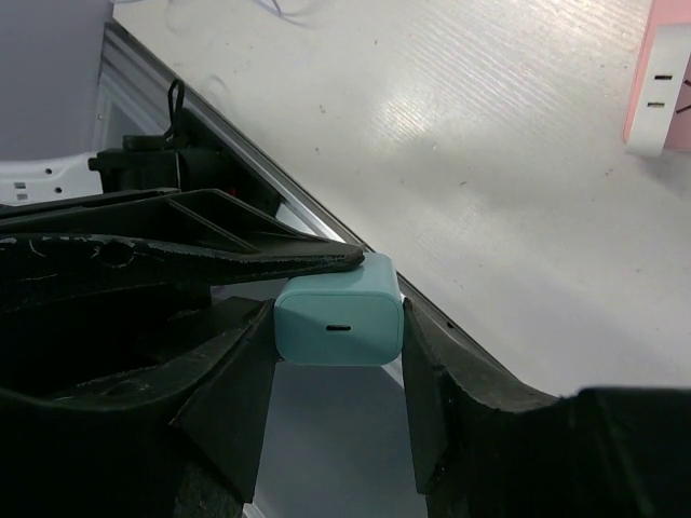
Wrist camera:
The spot at pixel (454,336) nearer to the lens than the spot at pixel (149,32)? Yes or no? yes
Let me check the distance from the spot at pixel (357,225) to the spot at pixel (509,128). Use meters. Number only. 0.173
Depth reading at the spot at pixel (509,128) (meters)? Number only. 0.333
Camera-to-spot at pixel (226,41) range (meters)? Number only. 0.484
Along the viewing direction, how far away is the spot at pixel (482,295) (meters)? Number only. 0.380
How much distance separates the camera from the spot at pixel (195,183) (meters)? Number only. 0.472
